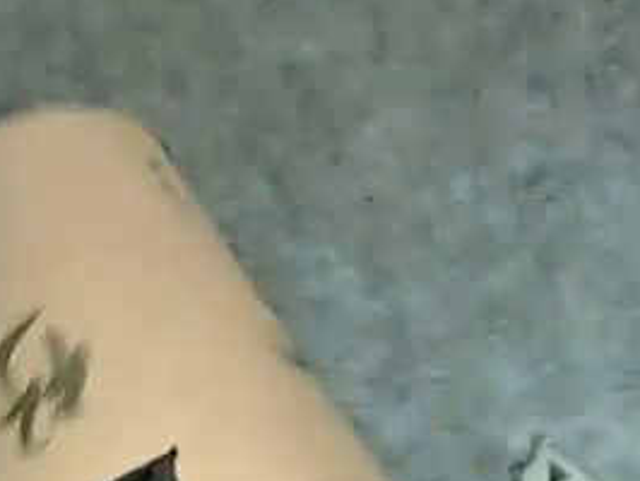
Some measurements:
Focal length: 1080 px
**Question:** From the point at (x=621, y=42), how far is the point at (x=595, y=378)? (Unit: millimetres) Answer in JSON.
**Answer:** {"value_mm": 69}

**Question:** From the point at (x=340, y=386), how far is the point at (x=138, y=46)? (Unit: millimetres) Answer in JSON.
**Answer:** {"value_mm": 93}

**Question:** From the point at (x=535, y=138), how far is the point at (x=350, y=78)? (Unit: millimetres) Answer in JSON.
**Answer:** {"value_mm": 41}

**Question:** camera to the point at (x=350, y=78) distance pls
(Unit: millimetres) Answer in JSON.
**Answer:** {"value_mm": 235}

**Question:** Tell me the distance from the viewpoint to the point at (x=138, y=46). (Unit: millimetres) Answer in JSON.
**Answer:** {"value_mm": 249}

